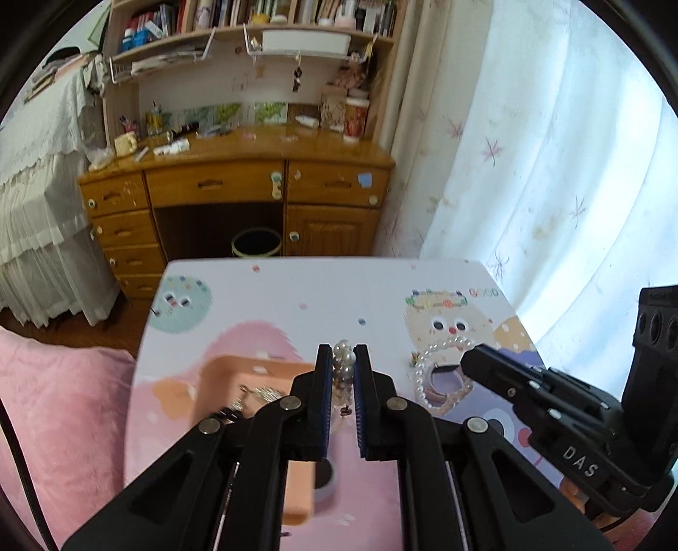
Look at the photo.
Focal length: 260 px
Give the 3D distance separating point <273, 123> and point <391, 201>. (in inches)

roughly 27.8 inches

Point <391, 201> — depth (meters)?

Depth: 0.849 meters.

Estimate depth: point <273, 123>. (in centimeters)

I'd say 103.0 centimeters.

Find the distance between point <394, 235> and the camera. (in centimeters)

Roughly 84.3 centimeters from the viewpoint.

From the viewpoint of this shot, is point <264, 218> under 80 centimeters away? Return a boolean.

false

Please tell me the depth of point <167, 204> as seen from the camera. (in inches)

Depth: 28.7 inches.

